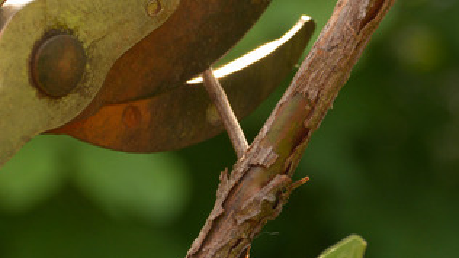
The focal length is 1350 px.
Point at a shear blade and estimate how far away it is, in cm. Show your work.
Location: (193, 102)
Edge pixels: (54, 131), (313, 32)
Apparent size = sqrt((313 - 54)**2 + (131 - 32)**2) = 277 px
Real size ~ 5.4 cm
Depth = focal length * real size / apparent size = 1350 * 5.4 / 277 = 26.3 cm
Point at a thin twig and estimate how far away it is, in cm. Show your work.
Location: (225, 112)
Edge pixels: (205, 70), (243, 154)
Apparent size = sqrt((243 - 205)**2 + (154 - 70)**2) = 92 px
Real size ~ 1.8 cm
Depth = focal length * real size / apparent size = 1350 * 1.8 / 92 = 26.4 cm
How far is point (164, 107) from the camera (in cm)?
26.1
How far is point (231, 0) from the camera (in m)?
0.26
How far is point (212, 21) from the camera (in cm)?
25.7
